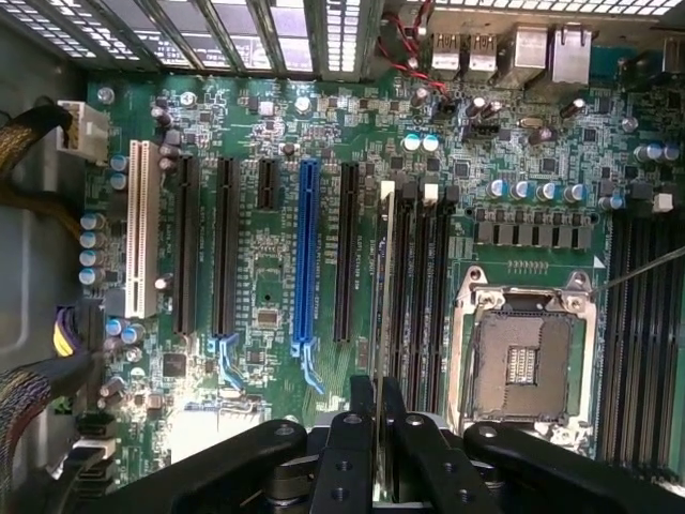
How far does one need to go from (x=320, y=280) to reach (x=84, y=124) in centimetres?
13.2

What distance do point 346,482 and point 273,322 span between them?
144mm

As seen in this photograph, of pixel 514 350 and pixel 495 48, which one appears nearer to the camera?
pixel 495 48

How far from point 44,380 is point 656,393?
0.286 meters

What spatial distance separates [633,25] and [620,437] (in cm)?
20.3

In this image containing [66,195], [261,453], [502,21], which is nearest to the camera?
[261,453]

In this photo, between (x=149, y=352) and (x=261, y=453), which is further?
(x=149, y=352)

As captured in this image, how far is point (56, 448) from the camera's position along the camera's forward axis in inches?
8.25

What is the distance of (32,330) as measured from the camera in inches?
7.56

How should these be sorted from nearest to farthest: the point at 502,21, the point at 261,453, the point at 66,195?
the point at 261,453
the point at 502,21
the point at 66,195

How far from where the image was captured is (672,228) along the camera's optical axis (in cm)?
21.3

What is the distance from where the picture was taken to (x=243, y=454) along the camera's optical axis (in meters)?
0.090

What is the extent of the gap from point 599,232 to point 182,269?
0.710ft

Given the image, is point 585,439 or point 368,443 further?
point 585,439

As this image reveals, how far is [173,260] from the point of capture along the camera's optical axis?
0.695 feet

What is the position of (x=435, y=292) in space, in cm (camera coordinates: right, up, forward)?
(4.8, -1.6, 21.7)

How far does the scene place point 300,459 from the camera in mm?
98

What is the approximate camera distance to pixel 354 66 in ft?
0.646

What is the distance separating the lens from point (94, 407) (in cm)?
21.6

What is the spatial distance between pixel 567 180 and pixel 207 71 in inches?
7.62

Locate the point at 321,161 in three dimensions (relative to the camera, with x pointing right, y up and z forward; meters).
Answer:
(-0.010, 0.052, 0.216)

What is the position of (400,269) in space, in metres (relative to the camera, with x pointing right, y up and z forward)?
(0.030, -0.004, 0.216)

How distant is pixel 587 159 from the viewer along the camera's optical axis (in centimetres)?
21.8
